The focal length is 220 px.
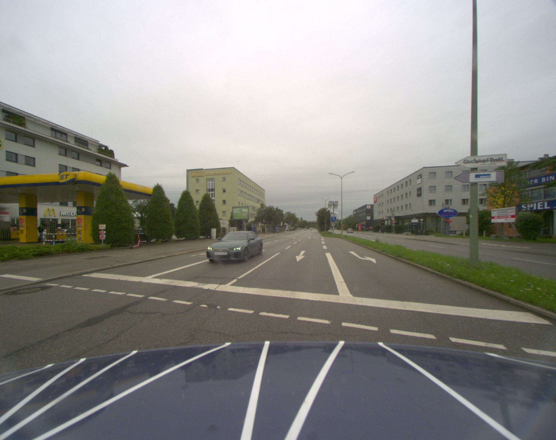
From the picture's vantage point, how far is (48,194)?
1985cm

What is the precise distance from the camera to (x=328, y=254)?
1359cm

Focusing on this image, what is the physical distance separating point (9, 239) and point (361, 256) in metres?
36.4

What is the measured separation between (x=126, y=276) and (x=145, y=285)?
2.08 metres

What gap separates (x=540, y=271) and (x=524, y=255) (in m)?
7.59

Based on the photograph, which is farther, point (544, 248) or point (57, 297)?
point (544, 248)

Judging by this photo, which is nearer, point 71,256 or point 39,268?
point 39,268

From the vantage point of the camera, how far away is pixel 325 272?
830 cm

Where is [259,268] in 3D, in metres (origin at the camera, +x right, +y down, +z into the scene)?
(-0.81, 2.07, 9.16)

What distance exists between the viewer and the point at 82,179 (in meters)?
15.4

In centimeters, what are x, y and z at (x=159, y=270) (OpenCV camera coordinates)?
(-505, 214, 901)

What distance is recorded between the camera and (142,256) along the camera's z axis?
42.2ft

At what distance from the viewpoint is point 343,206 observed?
36.5 m

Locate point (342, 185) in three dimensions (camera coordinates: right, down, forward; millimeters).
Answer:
(10215, -5483, 36447)

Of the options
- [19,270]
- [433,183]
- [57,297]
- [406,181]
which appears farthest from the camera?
[406,181]

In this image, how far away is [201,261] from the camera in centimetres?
1130

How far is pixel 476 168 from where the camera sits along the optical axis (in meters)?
6.79

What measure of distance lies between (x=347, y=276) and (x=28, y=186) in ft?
78.1

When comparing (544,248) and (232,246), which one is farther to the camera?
(544,248)

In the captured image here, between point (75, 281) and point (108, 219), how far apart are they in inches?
361

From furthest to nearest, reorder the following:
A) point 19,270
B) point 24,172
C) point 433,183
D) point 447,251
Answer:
point 433,183
point 24,172
point 447,251
point 19,270

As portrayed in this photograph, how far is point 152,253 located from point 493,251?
24.6m

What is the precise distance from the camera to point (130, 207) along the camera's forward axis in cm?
1590
